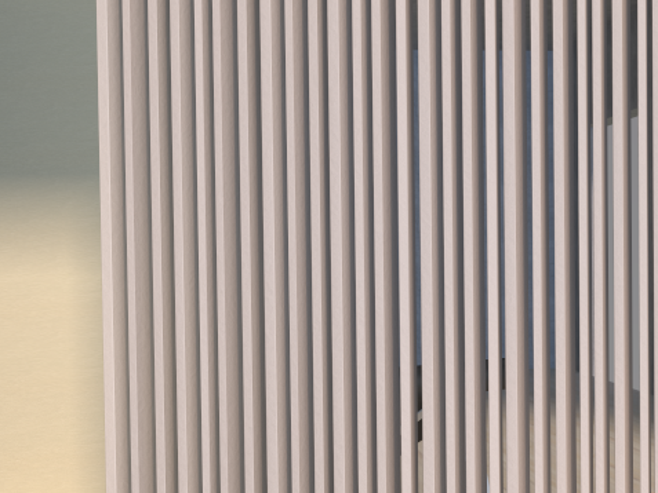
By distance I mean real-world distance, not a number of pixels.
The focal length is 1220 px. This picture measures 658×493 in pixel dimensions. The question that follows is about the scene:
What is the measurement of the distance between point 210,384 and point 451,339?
0.32 metres

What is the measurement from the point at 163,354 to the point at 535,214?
53cm

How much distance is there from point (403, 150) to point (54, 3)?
3754 millimetres

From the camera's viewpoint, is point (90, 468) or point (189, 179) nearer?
point (189, 179)

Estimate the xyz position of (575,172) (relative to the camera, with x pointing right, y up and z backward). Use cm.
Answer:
(209, 62, -1035)

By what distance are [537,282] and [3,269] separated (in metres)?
3.76

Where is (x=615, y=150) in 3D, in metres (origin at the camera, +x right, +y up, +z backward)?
(0.39, 0.13, -1.65)

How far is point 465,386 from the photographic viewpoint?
1.63 metres

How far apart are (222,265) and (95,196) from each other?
358 centimetres

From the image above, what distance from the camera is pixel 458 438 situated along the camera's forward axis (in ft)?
5.38

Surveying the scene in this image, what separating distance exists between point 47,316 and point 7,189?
543 millimetres

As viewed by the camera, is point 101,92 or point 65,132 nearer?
point 101,92

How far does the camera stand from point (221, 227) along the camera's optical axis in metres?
1.60

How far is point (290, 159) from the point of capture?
1.61m

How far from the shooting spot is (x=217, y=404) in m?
1.62

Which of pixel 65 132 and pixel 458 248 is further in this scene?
pixel 65 132

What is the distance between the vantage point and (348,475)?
1617 mm

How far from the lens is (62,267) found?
16.6ft

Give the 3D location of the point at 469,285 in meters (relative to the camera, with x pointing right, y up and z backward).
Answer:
(0.19, -0.05, -1.63)

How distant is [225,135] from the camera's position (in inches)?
63.1

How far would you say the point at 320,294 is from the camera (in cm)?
160
